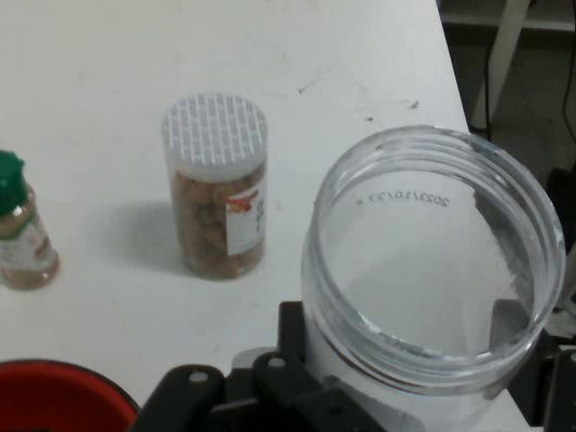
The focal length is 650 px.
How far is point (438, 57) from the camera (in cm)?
63.3
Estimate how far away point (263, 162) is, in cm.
39.6
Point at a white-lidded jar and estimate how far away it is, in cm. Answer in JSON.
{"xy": [213, 132], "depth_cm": 38.5}
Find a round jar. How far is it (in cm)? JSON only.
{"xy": [433, 254], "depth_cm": 19.0}
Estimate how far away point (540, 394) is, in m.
0.160
